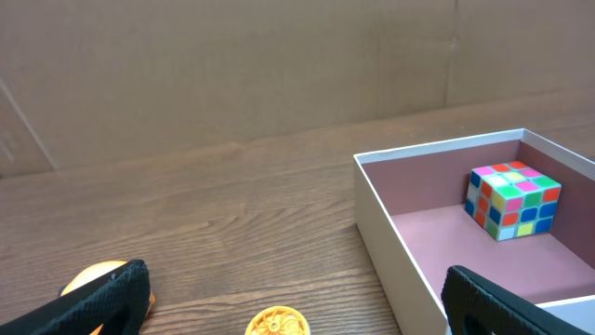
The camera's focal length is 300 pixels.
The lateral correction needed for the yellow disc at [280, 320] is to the left.
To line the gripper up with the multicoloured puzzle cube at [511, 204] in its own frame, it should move 20.3 cm right and 8.3 cm down.
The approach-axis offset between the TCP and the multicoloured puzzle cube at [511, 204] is 17.1 cm.
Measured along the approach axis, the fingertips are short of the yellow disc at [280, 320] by 9.1 cm.
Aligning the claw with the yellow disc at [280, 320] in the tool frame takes 1.4 cm left and 14.1 cm down.
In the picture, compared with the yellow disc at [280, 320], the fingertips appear higher.
